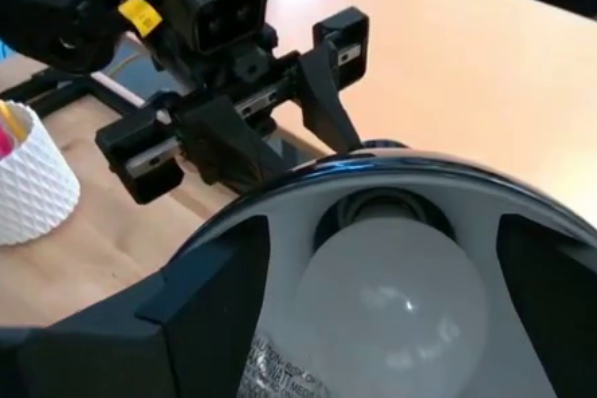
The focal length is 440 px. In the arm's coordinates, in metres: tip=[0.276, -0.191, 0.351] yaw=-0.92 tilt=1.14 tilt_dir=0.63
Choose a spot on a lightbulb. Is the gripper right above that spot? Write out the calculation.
Lightbulb: at (392, 298)
Going straight down, the gripper lands at: (387, 231)
Gap right in the image ≈ 0.005 m
Gap up in the image ≈ -0.002 m
Image right, in the arm's axes = (cos(yaw), sin(yaw)) = (cos(-0.92), sin(-0.92)) = (0.606, -0.796)
Image up, in the arm's axes = (-sin(yaw), cos(yaw)) = (0.796, 0.606)
Move = gap right × image right + gap up × image up = 0.005 × (0.606, -0.796) + (-0.002) × (0.796, 0.606) = (0.001, -0.005) m
New position = tip + move = (0.276, -0.191) + (0.001, -0.005) = (0.277, -0.196) m
Length of the move = √(0.001² + (-0.005)²) = 0.005 m
Lined up (within 0.02 m)? 0.005 < 0.02, so yes
